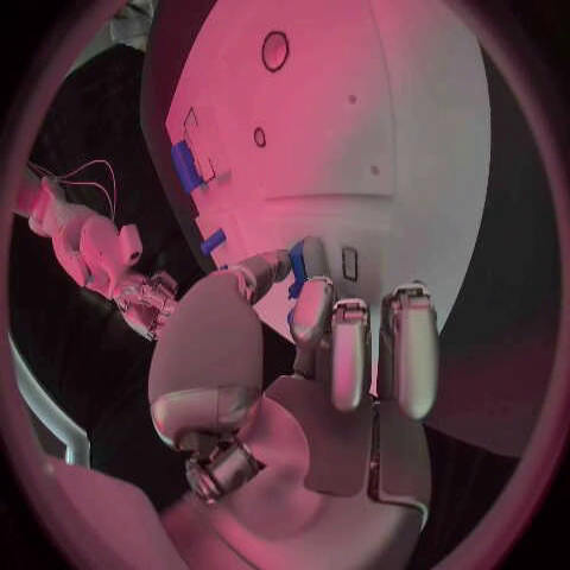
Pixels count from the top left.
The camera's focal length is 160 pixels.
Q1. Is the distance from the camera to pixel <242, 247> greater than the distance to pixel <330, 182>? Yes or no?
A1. Yes

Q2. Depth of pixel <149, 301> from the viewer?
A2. Roughly 21.4cm

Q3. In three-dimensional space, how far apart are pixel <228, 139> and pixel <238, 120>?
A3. Roughly 2.6cm

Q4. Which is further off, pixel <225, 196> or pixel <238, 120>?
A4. Pixel <225, 196>

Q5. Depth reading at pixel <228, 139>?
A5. Roughly 13.0cm

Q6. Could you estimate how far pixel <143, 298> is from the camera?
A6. Roughly 20.9cm

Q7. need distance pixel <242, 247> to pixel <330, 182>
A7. Roughly 15.1cm

